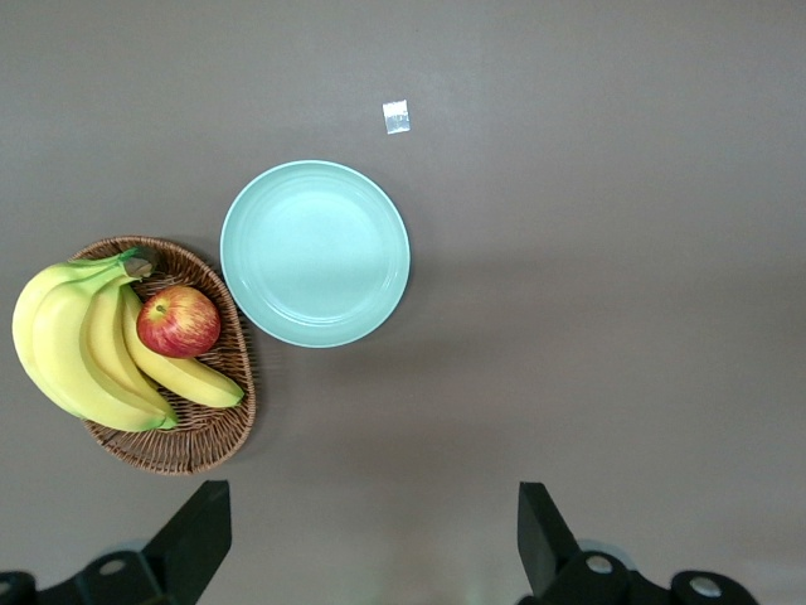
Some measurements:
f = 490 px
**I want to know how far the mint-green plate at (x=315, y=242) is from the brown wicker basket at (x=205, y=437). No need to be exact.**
11 inches

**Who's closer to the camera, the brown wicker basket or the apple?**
The apple

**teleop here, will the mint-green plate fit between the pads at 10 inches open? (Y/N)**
Y

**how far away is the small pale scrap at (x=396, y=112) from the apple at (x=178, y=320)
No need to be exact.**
12 inches

